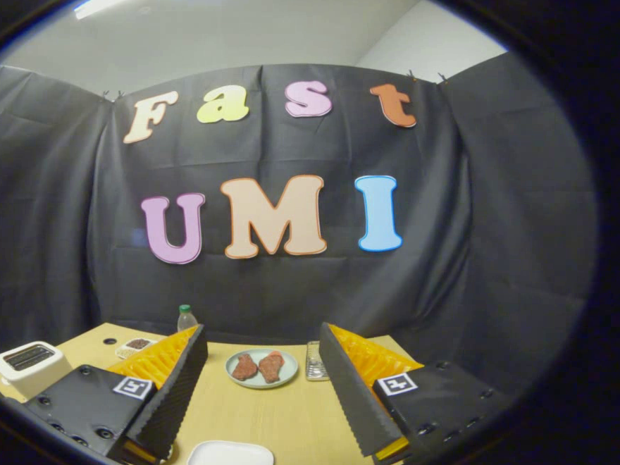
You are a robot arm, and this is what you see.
> What distance separates point (320, 308) from the camera? Answer in millimeters.
That's 771 mm.
> What's the depth of point (139, 106) in this frame? Answer in millimeters.
748 mm or so.
> distance from camera to point (113, 187)? Answer in millimeters.
About 712 mm from the camera.
> Camera-to-point (391, 257) range? Answer in millimeters.
It's 797 mm away.
> Depth reading at point (218, 286)? Answer in millimeters.
746 mm from the camera.
